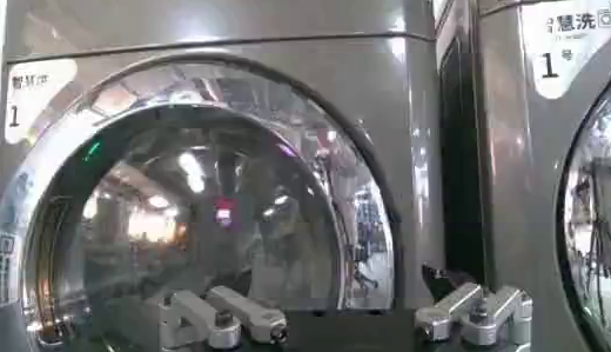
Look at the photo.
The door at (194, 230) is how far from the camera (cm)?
It's roughly 56.9 cm from the lens.
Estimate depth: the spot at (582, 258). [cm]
Roughly 46.6 cm from the viewpoint.
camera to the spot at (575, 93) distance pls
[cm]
It's 48.1 cm away.
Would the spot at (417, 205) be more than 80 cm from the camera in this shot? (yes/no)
no
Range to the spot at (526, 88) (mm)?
496 mm or so.
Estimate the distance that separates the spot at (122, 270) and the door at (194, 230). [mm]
It comes to 122 mm.
